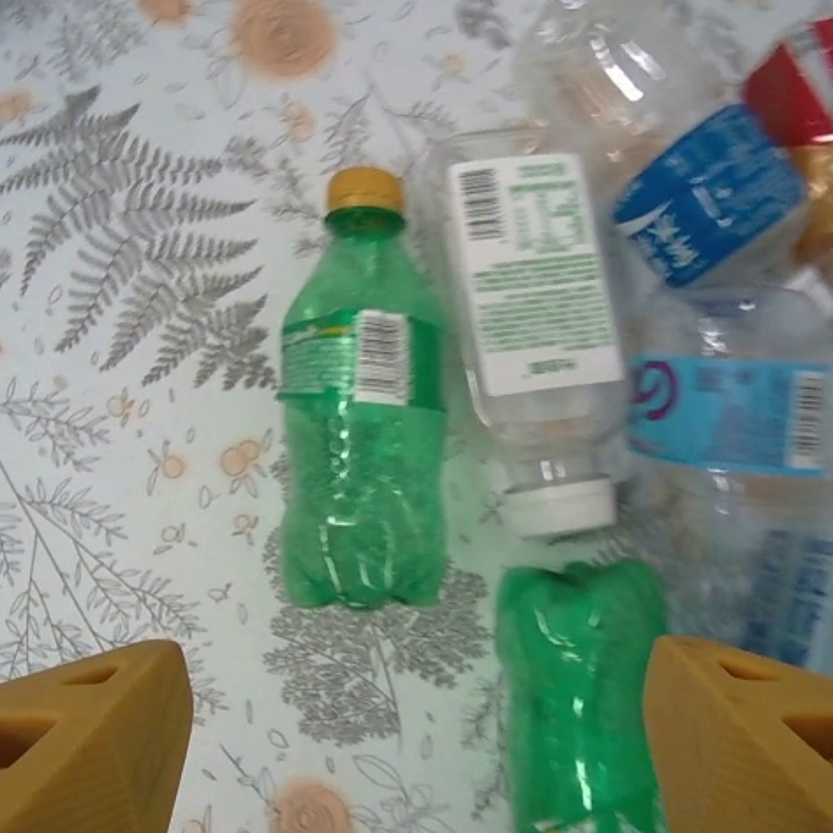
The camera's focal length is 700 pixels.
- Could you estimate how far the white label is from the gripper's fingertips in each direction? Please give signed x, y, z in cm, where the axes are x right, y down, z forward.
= (4.5, -6.6, 16.4)
